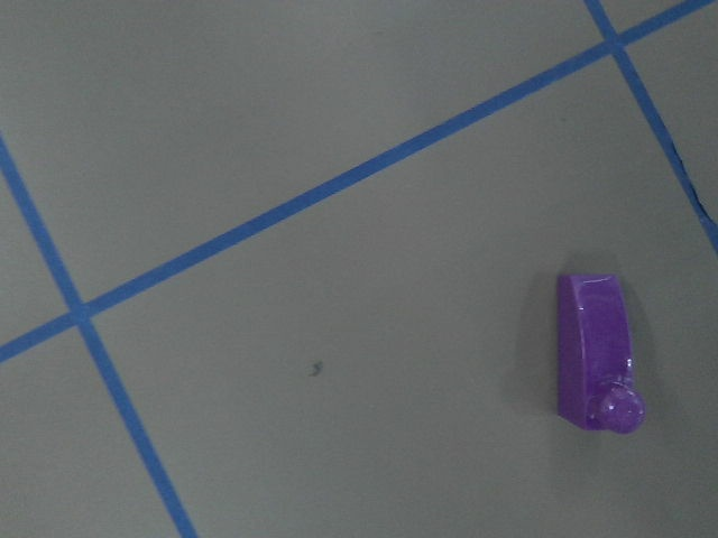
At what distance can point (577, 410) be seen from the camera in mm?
330

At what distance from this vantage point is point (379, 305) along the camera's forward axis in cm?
35.0

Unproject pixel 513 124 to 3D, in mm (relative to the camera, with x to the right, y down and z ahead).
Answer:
(105, -100, 355)

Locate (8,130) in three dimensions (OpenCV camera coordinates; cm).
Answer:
(-23.1, -9.3, 34.2)

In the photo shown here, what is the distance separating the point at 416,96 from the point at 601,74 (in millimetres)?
129

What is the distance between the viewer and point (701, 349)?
35.8cm

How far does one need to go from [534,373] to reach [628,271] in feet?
0.313

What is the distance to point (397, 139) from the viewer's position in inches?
13.86

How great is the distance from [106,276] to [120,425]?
9.8 centimetres

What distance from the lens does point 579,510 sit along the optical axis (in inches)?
13.91

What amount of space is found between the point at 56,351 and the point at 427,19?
0.332 meters

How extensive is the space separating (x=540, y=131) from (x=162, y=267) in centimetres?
27.0

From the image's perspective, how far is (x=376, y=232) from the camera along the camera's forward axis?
351 mm

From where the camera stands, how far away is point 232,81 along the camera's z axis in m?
0.348

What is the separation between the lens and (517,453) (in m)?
0.352

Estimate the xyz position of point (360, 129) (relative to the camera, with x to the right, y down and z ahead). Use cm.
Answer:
(0.1, -9.6, 35.1)

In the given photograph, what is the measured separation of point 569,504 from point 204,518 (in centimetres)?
24.4

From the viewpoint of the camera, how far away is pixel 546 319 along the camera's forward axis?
0.354 metres
